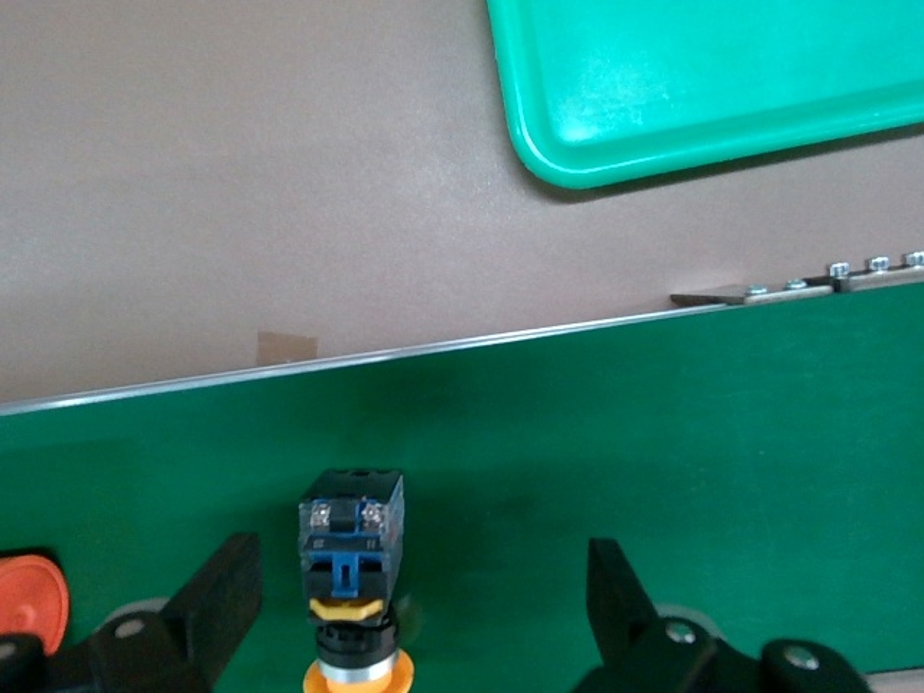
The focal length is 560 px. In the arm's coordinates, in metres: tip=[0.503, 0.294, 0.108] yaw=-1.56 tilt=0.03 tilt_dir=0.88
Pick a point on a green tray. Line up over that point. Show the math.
Green tray: pixel (624, 90)
Going straight down, the gripper lands at: (438, 497)
Offset right in the image ≈ 0.084 m
Offset up in the image ≈ 0.168 m
Image right, in the arm's axes = (cos(yaw), sin(yaw)) = (cos(-1.56), sin(-1.56)) = (0.011, -1.000)
Image up, in the arm's axes = (-sin(yaw), cos(yaw)) = (1.000, 0.011)
Move = offset right × image right + offset up × image up = 0.084 × (0.011, -1.000) + 0.168 × (1.000, 0.011) = (0.169, -0.082) m
New position = tip + move = (0.503, 0.294) + (0.169, -0.082) = (0.672, 0.212) m
Distance to move = √(0.169² + (-0.082)²) = 0.188 m
Lined up before moving (within 0.02 m)? 0.188 ≥ 0.02, so no
